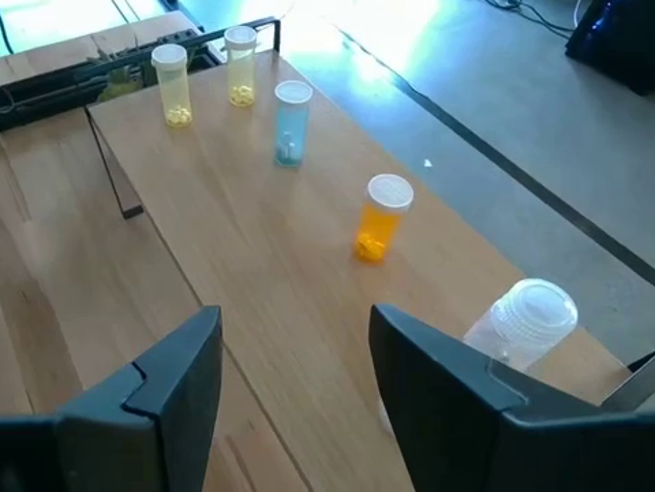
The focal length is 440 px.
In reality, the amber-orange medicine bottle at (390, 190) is 0.02 m wide.
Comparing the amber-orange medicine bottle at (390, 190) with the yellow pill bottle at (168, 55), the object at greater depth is the yellow pill bottle.
